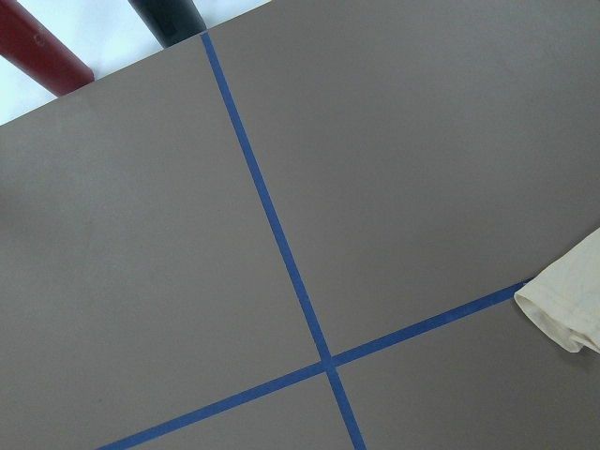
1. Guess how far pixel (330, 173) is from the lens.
roughly 44.9 centimeters
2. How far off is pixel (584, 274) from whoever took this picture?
roughly 37.9 centimeters
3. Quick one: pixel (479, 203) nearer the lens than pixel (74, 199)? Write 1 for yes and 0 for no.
1
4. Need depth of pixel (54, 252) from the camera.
roughly 47.8 centimeters
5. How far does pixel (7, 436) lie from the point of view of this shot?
roughly 44.0 centimeters
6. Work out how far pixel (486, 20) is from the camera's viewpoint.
roughly 46.1 centimeters
